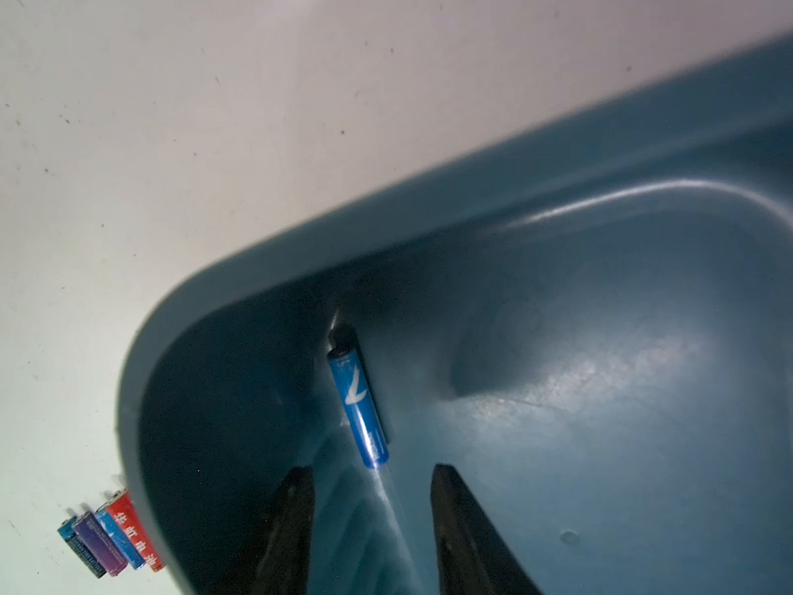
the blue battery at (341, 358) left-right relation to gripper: Left
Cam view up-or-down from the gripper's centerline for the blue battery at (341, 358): Up
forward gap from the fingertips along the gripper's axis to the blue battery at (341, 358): 2.9 cm
